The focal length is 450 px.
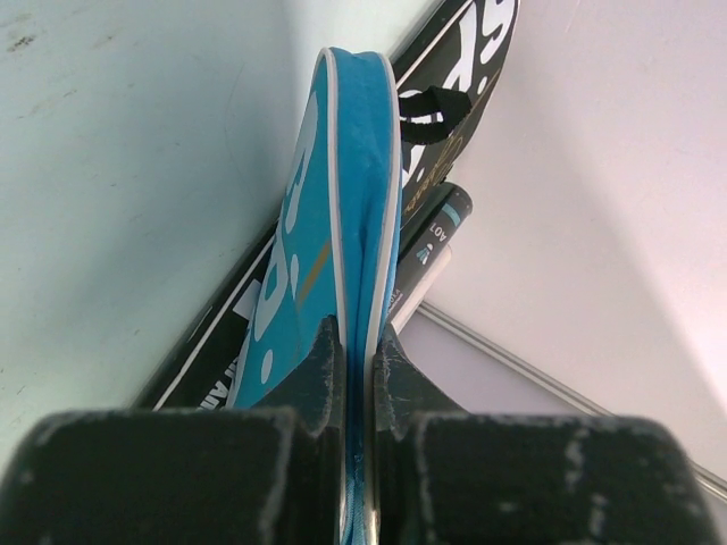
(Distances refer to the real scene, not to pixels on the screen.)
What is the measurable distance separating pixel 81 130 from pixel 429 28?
0.291 m

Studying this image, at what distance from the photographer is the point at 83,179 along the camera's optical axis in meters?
0.184

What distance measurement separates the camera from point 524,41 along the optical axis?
515 mm

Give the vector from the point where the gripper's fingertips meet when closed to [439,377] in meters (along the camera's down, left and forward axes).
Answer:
(0.228, -0.175, 0.924)

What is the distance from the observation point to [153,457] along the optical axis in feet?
0.106

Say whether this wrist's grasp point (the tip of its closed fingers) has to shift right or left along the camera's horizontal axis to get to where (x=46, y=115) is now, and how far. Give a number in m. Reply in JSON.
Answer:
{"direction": "left", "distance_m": 0.114}

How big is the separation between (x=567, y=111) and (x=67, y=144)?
54.6 centimetres

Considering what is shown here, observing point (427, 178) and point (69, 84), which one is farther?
point (427, 178)

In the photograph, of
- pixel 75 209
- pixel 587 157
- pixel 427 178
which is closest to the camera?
pixel 75 209

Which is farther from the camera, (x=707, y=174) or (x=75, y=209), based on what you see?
(x=707, y=174)

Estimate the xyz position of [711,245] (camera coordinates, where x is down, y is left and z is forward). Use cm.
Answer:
(-3.9, -44.6, 56.9)

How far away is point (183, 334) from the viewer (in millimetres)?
303

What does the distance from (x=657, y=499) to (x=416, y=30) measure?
0.397 m

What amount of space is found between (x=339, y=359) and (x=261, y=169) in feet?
0.682

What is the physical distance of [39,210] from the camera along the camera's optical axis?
174 mm

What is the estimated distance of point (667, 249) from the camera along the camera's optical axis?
0.611 metres

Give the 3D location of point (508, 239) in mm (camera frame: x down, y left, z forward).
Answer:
(-65, -248, 780)

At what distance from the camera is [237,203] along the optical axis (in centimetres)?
28.2

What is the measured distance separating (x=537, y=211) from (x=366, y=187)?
24.17 inches

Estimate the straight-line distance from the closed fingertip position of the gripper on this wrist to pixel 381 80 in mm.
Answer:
94

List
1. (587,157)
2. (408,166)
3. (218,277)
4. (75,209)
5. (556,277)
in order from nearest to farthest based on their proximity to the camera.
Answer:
(75,209)
(218,277)
(408,166)
(587,157)
(556,277)

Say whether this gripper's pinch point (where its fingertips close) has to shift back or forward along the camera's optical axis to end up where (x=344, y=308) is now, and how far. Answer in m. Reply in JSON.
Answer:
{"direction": "back", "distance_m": 0.019}

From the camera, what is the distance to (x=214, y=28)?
20.1cm

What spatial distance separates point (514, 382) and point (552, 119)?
686mm

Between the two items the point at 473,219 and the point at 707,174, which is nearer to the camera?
the point at 707,174

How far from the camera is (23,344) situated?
0.200m

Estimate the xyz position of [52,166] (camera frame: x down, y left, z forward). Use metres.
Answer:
(-0.043, 0.122, 0.170)
